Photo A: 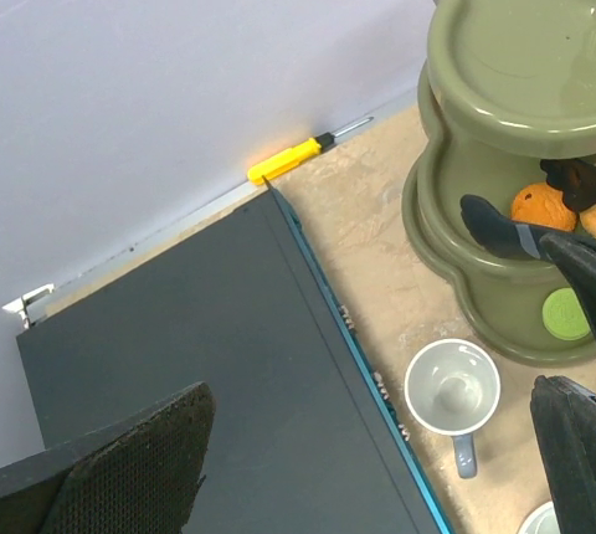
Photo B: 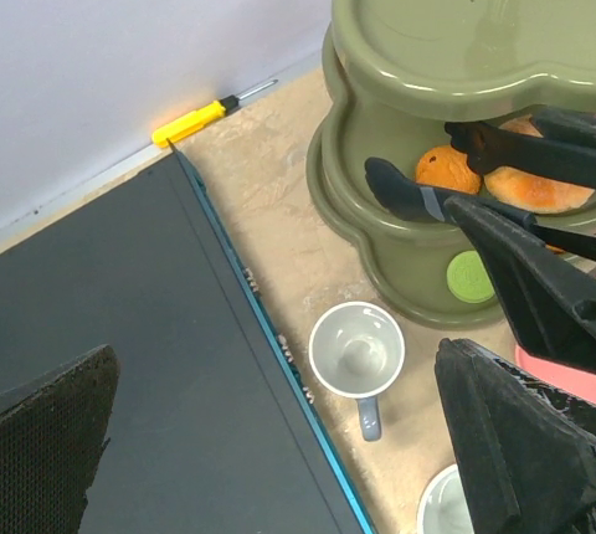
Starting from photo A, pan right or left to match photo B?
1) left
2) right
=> 2)
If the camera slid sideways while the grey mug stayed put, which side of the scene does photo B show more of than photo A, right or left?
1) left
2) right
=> 2)
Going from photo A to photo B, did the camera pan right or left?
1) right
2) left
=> 1)
